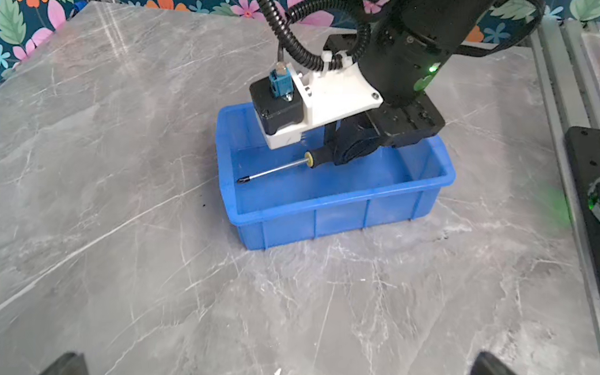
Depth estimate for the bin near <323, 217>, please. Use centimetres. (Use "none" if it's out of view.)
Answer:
35.1 cm
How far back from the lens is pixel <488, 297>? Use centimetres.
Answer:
34.3 cm
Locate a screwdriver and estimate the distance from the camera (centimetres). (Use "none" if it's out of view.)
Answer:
<279, 168>, 41.4 cm
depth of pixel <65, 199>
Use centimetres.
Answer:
41.2 cm
